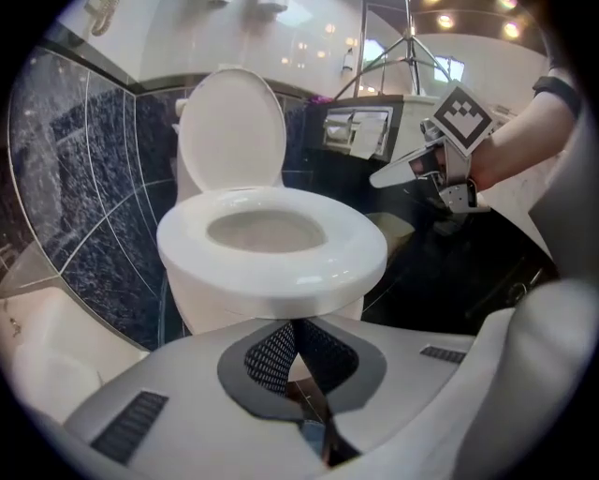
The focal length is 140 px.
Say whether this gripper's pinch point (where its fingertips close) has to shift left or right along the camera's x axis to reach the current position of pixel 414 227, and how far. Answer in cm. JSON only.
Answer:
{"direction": "right", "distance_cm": 61.5}

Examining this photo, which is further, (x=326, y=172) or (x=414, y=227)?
(x=326, y=172)

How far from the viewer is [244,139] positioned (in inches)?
15.64

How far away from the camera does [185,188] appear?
0.41 meters

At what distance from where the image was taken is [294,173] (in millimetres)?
806

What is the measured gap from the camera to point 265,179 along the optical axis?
476mm

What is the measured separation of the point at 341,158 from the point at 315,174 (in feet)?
0.65

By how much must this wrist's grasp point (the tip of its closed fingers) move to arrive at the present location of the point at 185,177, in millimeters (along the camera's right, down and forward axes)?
(-368, -252, 262)

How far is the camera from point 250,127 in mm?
391

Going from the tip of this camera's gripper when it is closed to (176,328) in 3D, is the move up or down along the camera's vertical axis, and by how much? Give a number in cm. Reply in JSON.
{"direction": "down", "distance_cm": 32.3}

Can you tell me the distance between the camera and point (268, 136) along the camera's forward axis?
0.43m

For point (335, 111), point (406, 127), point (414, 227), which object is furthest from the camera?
point (414, 227)

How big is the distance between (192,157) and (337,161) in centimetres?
81.6

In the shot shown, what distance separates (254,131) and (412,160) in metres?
0.47

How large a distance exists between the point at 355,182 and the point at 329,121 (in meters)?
0.40

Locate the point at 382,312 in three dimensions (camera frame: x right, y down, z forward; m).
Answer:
(0.434, 0.374, 0.606)

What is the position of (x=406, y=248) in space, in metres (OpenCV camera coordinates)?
(0.618, 0.058, 0.678)

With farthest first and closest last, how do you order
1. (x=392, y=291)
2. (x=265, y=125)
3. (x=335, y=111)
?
(x=392, y=291) → (x=335, y=111) → (x=265, y=125)

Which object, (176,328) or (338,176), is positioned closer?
(176,328)

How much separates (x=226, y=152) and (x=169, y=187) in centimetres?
39.3

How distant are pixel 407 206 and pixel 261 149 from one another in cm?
75.2

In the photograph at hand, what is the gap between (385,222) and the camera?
74.2 centimetres

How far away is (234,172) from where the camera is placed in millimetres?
418

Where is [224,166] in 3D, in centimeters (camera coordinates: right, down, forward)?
(-23.1, -23.1, 39.7)

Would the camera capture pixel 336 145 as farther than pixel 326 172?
No

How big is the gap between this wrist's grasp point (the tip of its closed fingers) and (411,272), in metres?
0.86

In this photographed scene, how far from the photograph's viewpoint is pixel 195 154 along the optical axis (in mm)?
336
